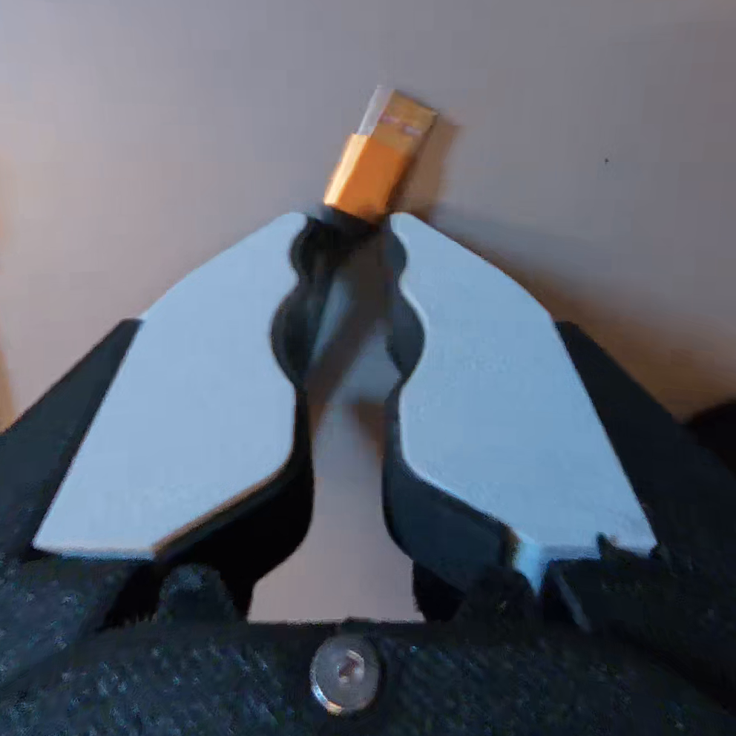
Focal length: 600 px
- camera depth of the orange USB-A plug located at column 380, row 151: 130 millimetres
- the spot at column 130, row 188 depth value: 136 millimetres
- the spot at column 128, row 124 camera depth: 131 millimetres
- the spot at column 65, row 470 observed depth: 73 millimetres
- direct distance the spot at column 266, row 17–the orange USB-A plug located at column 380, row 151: 40 millimetres
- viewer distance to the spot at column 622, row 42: 129 millimetres
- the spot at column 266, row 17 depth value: 123 millimetres
